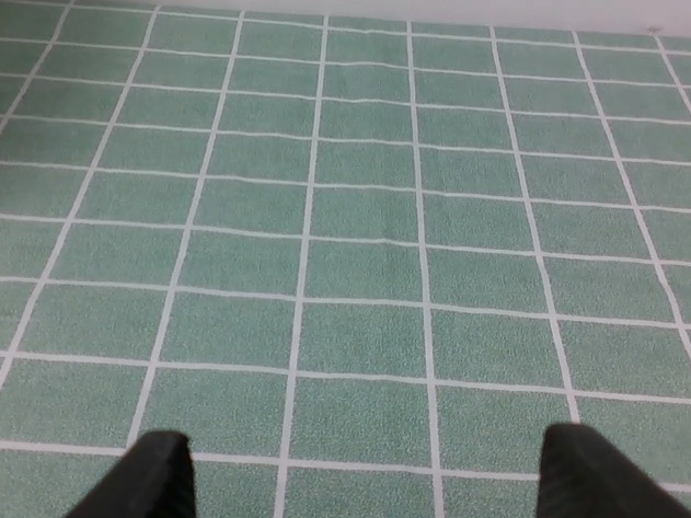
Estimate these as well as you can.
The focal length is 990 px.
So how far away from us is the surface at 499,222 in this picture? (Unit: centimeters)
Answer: Approx. 40.8cm.
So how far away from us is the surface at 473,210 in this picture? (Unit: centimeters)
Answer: Approx. 41.3cm.
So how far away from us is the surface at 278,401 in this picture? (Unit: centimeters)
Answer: Approx. 32.0cm.
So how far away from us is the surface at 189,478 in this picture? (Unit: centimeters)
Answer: Approx. 11.1cm.
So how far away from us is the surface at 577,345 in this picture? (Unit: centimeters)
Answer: Approx. 35.1cm.
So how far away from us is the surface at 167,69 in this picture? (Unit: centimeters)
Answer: Approx. 49.6cm.
